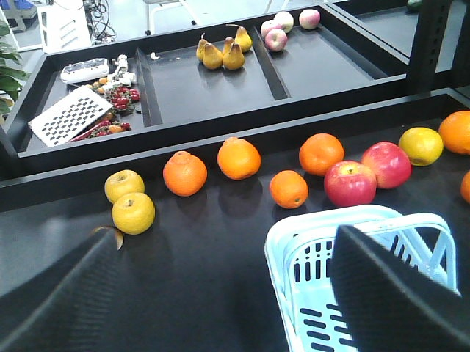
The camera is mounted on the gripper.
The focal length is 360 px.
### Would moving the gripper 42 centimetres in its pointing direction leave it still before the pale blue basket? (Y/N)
N

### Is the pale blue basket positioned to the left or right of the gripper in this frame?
right

